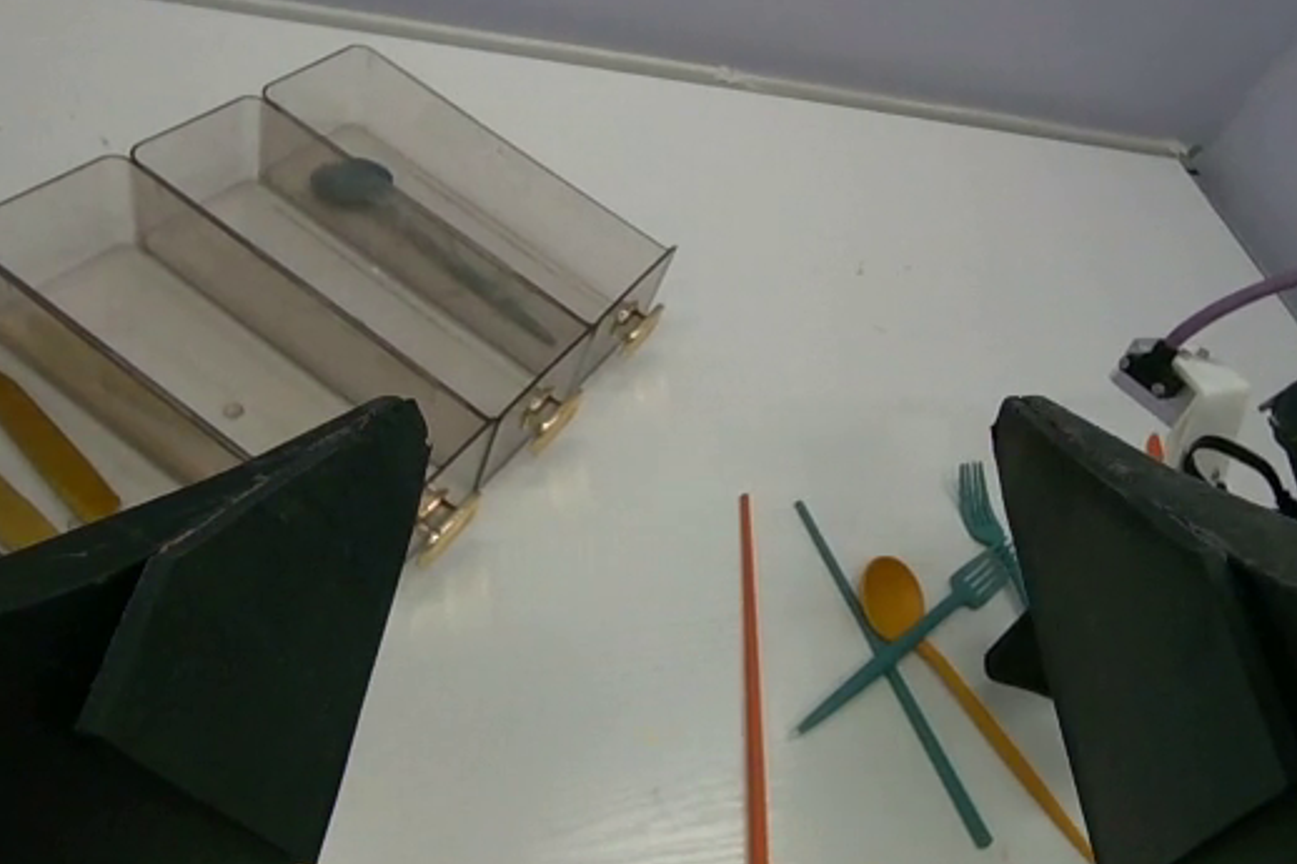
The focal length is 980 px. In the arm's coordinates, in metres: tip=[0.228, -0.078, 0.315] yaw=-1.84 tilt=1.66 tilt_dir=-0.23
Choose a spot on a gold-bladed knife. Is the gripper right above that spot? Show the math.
Gold-bladed knife: pixel (41, 439)
Going straight down, the gripper lands: below the image
Gap right in the image ~ -0.202 m
Gap up in the image ~ 0.158 m
Image right, in the arm's axes = (cos(yaw), sin(yaw)) = (cos(-1.84), sin(-1.84)) = (-0.266, -0.964)
Image up, in the arm's axes = (-sin(yaw), cos(yaw)) = (0.964, -0.266)
Move = gap right * image right + gap up * image up = -0.202 * (-0.266, -0.964) + 0.158 * (0.964, -0.266) = (0.206, 0.153) m
Target = tip + move = (0.228, -0.078) + (0.206, 0.153) = (0.434, 0.075) m
Distance to move = sqrt(0.206**2 + 0.153**2) = 0.257 m
Lined up (within 0.02 m)? 0.257 >= 0.02, so no
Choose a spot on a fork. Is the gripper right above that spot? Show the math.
Fork: pixel (985, 572)
Going straight down, the gripper lands: below the image
Gap right in the image ~ 0.264 m
Gap up in the image ~ 0.188 m
Image right, in the arm's axes = (cos(yaw), sin(yaw)) = (cos(-1.84), sin(-1.84)) = (-0.266, -0.964)
Image up, in the arm's axes = (-sin(yaw), cos(yaw)) = (0.964, -0.266)
Move = gap right * image right + gap up * image up = 0.264 * (-0.266, -0.964) + 0.188 * (0.964, -0.266) = (0.111, -0.305) m
Target = tip + move = (0.228, -0.078) + (0.111, -0.305) = (0.339, -0.383) m
Distance to move = sqrt(0.111**2 + (-0.305)**2) = 0.325 m
Lined up (within 0.02 m)? 0.325 >= 0.02, so no
